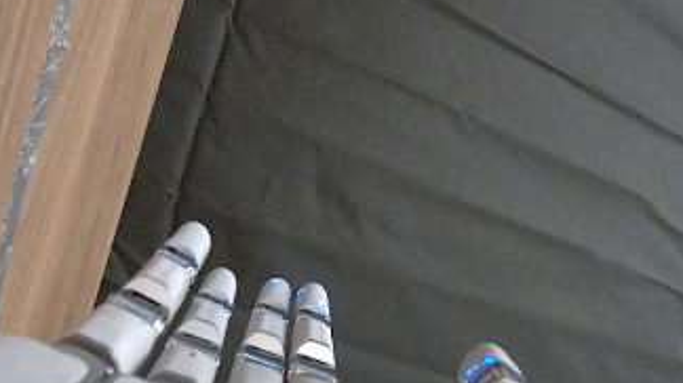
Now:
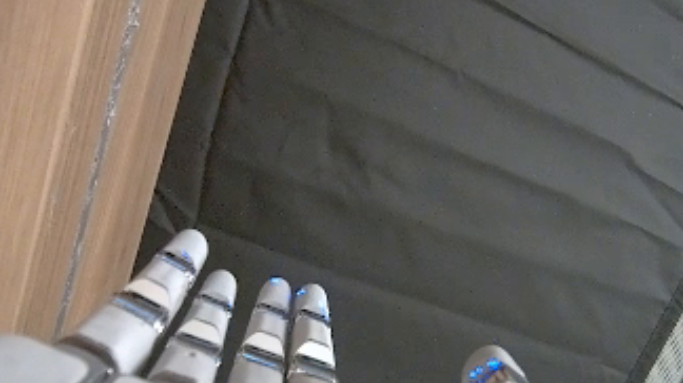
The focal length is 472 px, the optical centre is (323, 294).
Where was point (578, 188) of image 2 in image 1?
[596, 241]
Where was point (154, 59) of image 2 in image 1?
[101, 93]
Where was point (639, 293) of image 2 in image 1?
[665, 357]
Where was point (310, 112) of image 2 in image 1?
[296, 157]
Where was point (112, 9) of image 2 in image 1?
[18, 19]
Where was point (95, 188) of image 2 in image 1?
[10, 254]
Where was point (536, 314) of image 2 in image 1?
[552, 381]
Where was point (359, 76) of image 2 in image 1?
[351, 117]
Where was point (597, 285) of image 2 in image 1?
[619, 347]
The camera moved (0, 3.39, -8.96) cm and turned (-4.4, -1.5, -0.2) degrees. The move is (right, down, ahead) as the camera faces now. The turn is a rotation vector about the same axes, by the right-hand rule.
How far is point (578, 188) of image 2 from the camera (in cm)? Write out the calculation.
Match in image 1: (596, 241)
Lens distortion: small, but non-square pixels can throw off triangulation
Estimated depth ≈ 69.1 cm
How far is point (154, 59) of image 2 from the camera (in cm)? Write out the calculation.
Match in image 1: (101, 93)
Lens distortion: small, but non-square pixels can throw off triangulation
Estimated depth ≈ 43.1 cm
